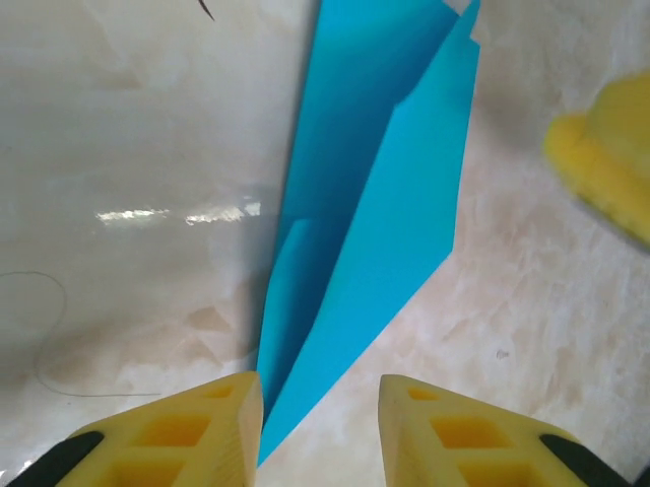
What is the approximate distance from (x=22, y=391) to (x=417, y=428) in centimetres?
9.5

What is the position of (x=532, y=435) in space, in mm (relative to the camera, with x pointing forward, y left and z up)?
(64, -35, -30)

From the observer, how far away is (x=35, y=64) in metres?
0.091

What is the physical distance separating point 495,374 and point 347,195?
0.493 ft

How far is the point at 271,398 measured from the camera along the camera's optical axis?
139mm

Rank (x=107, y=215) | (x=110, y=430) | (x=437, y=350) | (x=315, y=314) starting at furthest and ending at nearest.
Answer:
1. (x=437, y=350)
2. (x=315, y=314)
3. (x=107, y=215)
4. (x=110, y=430)

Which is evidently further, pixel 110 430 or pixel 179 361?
pixel 179 361

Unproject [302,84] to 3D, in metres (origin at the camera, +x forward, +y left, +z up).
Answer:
(0.133, 0.005, 0.054)

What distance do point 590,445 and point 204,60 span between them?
0.400 m

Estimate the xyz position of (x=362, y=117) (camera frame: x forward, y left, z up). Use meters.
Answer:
(0.147, -0.016, 0.048)

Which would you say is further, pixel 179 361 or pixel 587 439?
pixel 587 439

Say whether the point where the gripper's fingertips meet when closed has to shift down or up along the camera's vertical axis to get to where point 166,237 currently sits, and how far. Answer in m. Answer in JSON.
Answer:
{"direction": "up", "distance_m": 0.037}

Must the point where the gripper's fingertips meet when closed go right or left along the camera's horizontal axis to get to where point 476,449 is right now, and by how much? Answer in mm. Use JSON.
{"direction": "right", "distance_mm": 23}

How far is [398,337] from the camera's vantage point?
0.175 meters

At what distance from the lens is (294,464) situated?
0.149 metres

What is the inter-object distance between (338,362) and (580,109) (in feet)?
0.750

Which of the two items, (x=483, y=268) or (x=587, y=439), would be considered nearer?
(x=483, y=268)

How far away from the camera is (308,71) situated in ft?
0.434

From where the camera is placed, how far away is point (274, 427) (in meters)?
0.141

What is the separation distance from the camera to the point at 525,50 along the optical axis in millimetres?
208

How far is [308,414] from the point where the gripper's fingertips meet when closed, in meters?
0.064

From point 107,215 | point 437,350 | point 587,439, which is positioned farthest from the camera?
point 587,439

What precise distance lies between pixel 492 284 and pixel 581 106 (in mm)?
139

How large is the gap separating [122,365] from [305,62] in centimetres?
10.9

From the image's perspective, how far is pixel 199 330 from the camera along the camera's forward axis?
122 millimetres

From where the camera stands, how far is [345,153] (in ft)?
0.474

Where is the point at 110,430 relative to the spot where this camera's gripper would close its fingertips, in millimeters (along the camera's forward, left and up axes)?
(-29, 35, 4)
